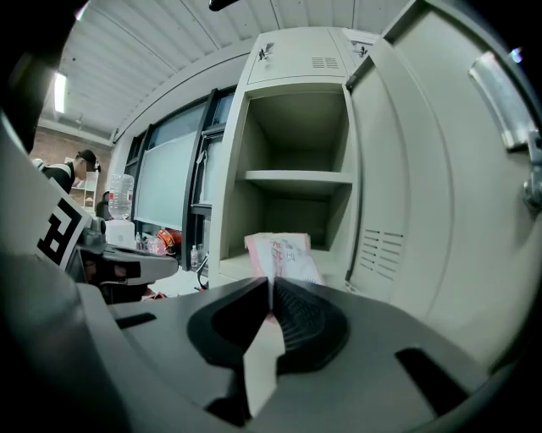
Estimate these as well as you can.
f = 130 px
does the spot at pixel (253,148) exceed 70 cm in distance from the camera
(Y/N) N
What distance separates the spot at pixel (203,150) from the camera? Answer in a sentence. From the viewpoint of this photo, the spot at pixel (203,150) is 117.6 cm away.
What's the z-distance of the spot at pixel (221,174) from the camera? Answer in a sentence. Seen from the camera, the spot at pixel (221,174) lies at a depth of 25.3 cm.
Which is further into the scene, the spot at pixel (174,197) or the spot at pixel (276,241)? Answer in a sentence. Comparing how far the spot at pixel (174,197) and the spot at pixel (276,241) are from the camera, the farther is the spot at pixel (174,197).
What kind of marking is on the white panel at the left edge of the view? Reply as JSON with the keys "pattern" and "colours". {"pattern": "blocky square marker, like a printed tag", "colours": ["black", "white"]}
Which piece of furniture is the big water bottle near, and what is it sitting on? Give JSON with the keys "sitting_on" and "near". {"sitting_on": "a white dispenser base", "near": "a table or desk"}
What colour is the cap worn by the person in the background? Black
